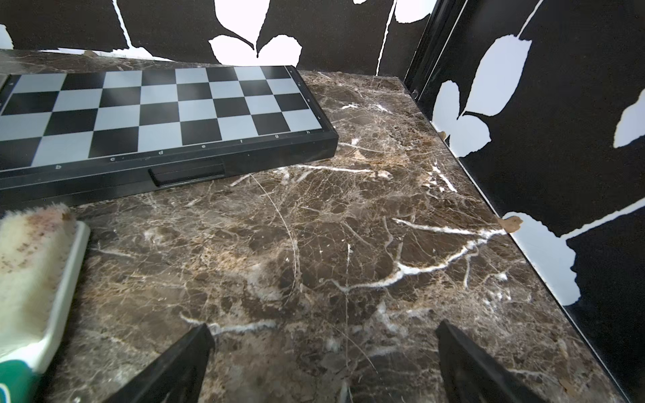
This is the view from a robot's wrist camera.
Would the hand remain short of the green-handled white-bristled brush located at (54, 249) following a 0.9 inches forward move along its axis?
yep
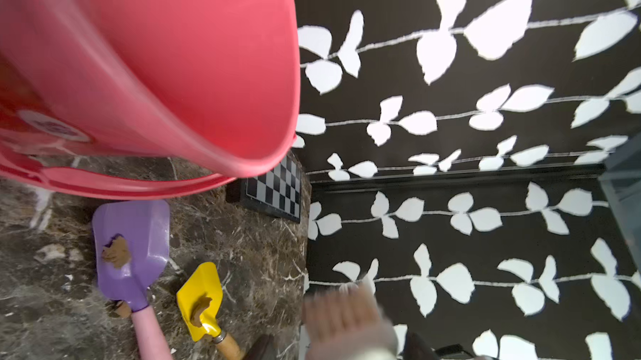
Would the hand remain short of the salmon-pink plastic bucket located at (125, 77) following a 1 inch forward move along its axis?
nope
